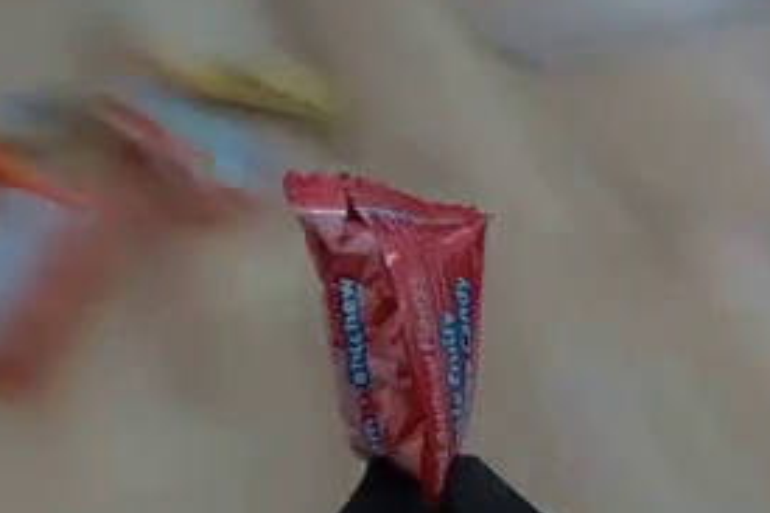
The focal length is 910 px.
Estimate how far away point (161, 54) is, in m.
0.37
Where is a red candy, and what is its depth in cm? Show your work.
Location: (396, 245)
Opposite edges: (370, 454), (387, 188)
Size in pixels = sqrt((387 - 370)^2 + (454 - 188)^2) = 267 px
True size: about 3.0 cm
Distance from the camera = focal length * true size / size in pixels = 910 * 3.0 / 267 = 10.2 cm
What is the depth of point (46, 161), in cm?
33.3
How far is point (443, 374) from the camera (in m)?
0.10
